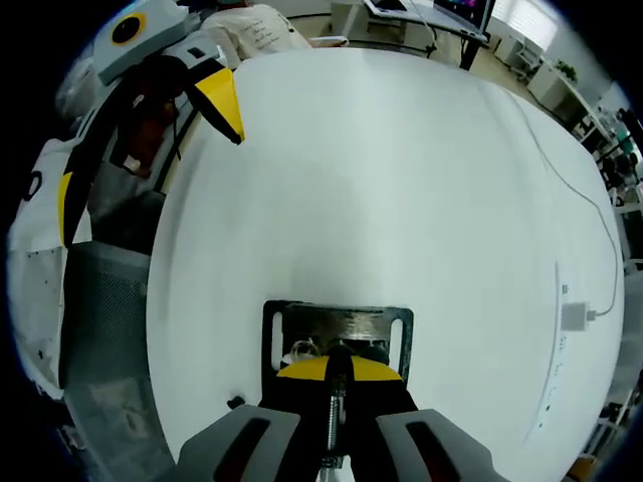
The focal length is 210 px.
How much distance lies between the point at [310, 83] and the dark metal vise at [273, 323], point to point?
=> In the real scene, the point at [310, 83] and the dark metal vise at [273, 323] are separated by 0.343 meters, point to point.
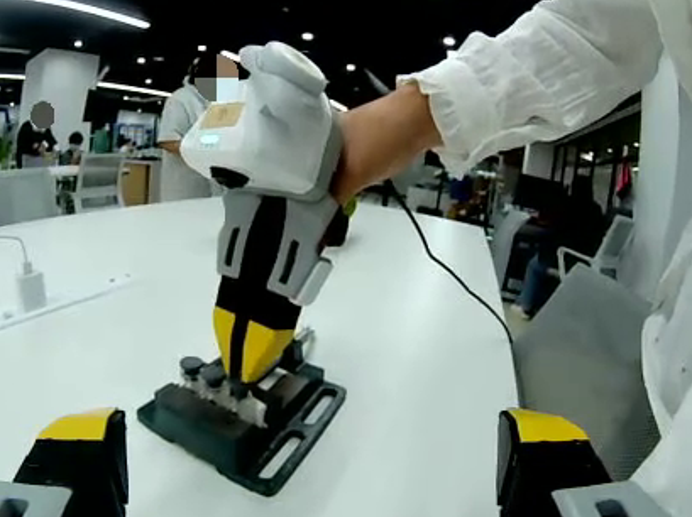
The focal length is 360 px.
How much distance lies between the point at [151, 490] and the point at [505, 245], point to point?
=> In the real scene, the point at [151, 490] and the point at [505, 245] are separated by 3.164 meters, point to point.
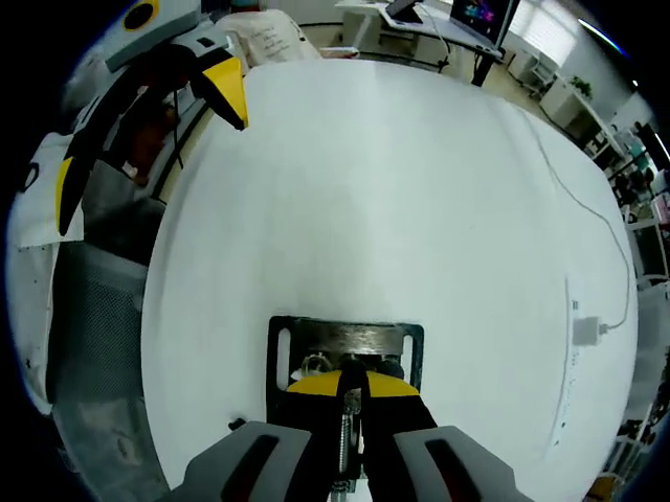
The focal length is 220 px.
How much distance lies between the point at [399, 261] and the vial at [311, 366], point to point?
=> In the real scene, the point at [399, 261] and the vial at [311, 366] are separated by 0.122 meters, point to point.
